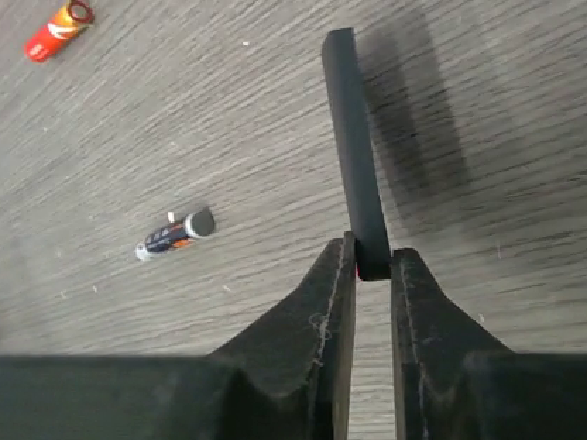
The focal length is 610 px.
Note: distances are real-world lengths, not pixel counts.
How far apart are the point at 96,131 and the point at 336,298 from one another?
0.191 metres

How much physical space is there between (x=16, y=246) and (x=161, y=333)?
0.129 meters

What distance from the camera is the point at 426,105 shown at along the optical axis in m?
0.154

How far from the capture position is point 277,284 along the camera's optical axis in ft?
0.701

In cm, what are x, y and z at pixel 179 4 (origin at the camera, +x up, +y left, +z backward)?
(7.4, 3.8, -21.5)

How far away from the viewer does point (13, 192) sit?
1.126 feet

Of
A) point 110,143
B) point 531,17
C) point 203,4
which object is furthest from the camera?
point 110,143

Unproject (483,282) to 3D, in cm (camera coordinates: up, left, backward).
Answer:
(-1.7, -5.0, -15.6)

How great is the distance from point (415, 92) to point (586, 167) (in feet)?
0.158

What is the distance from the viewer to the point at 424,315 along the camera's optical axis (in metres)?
0.098

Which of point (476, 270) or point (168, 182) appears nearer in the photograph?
point (476, 270)

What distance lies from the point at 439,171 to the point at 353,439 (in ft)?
0.332

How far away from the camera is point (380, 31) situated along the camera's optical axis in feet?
0.525

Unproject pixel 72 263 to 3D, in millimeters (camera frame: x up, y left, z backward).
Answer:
(-20, 105, -315)

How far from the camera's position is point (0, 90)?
1.069 feet

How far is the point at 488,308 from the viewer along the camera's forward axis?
157 millimetres

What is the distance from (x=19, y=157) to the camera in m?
0.328

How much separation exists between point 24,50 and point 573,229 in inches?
10.34

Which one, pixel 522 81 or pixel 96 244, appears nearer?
pixel 522 81

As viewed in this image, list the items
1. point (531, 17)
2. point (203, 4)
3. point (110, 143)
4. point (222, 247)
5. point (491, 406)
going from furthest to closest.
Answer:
point (110, 143)
point (222, 247)
point (203, 4)
point (531, 17)
point (491, 406)

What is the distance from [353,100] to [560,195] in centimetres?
5.4

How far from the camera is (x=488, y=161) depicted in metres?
0.146

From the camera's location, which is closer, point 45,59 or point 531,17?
point 531,17
